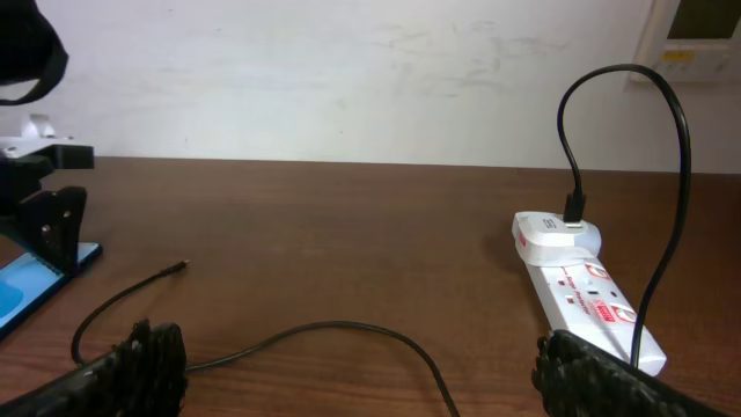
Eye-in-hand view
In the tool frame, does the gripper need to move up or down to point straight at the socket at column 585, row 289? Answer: Down.
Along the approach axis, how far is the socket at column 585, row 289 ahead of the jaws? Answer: 195 mm.
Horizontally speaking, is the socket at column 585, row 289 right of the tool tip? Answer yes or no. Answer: Yes.
